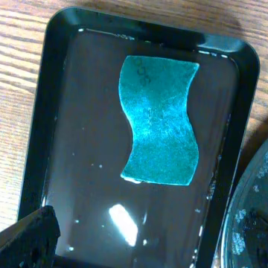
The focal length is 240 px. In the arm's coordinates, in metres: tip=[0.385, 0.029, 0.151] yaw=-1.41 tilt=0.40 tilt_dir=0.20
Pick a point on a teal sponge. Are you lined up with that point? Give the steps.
Teal sponge: pixel (160, 124)
Spot straight below the gripper: (152, 162)
Offset right in the picture: about 0.008 m
Offset up in the picture: about 0.036 m
Picture right, in the arm's axes = (cos(yaw), sin(yaw)) = (cos(-1.41), sin(-1.41)) = (0.160, -0.987)
Picture up, in the arm's axes = (-sin(yaw), cos(yaw)) = (0.987, 0.160)
Move = offset right * picture right + offset up * picture up = 0.008 * (0.160, -0.987) + 0.036 * (0.987, 0.160) = (0.037, -0.002) m
New position = tip + move = (0.385, 0.029) + (0.037, -0.002) = (0.422, 0.027) m
Length of the move = sqrt(0.037^2 + (-0.002)^2) = 0.037 m
Lined up (within 0.02 m)? 0.037 >= 0.02, so no
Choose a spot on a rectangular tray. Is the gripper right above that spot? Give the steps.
Rectangular tray: pixel (41, 149)
Spot straight below the gripper: (152, 162)
Offset right in the picture: about -0.109 m
Offset up in the picture: about 0.011 m
Picture right, in the arm's axes = (cos(yaw), sin(yaw)) = (cos(-1.41), sin(-1.41)) = (0.160, -0.987)
Picture up, in the arm's axes = (-sin(yaw), cos(yaw)) = (0.987, 0.160)
Move = offset right * picture right + offset up * picture up = -0.109 * (0.160, -0.987) + 0.011 * (0.987, 0.160) = (-0.007, 0.109) m
New position = tip + move = (0.385, 0.029) + (-0.007, 0.109) = (0.378, 0.138) m
Length of the move = sqrt((-0.007)^2 + 0.109^2) = 0.109 m
Lined up (within 0.02 m)? 0.109 >= 0.02, so no
